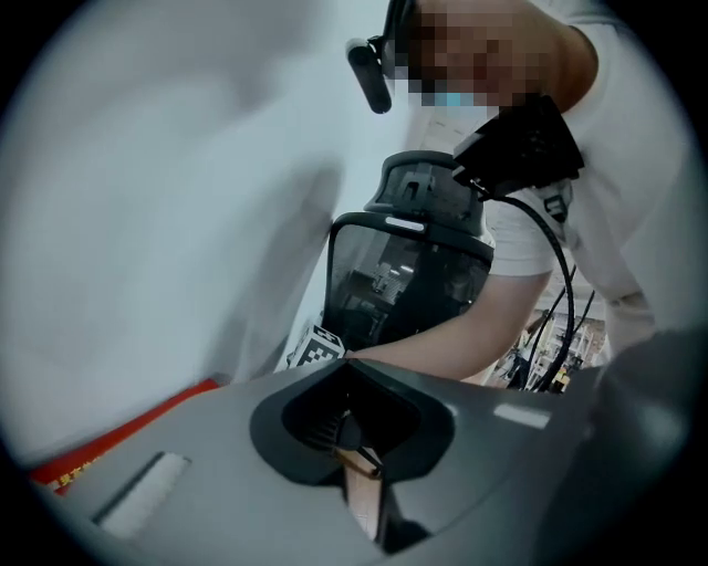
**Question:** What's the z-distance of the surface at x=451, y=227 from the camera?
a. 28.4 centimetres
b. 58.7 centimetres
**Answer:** a

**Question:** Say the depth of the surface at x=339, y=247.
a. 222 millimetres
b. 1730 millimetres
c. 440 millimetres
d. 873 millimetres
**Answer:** c

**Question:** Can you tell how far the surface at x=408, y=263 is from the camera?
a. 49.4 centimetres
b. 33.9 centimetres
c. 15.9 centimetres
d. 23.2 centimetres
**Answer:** b

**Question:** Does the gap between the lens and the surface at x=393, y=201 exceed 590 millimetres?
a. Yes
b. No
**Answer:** b

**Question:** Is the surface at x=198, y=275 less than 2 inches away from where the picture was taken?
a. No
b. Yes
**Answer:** a

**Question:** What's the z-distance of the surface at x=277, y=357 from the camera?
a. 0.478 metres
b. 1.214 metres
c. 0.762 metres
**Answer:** a

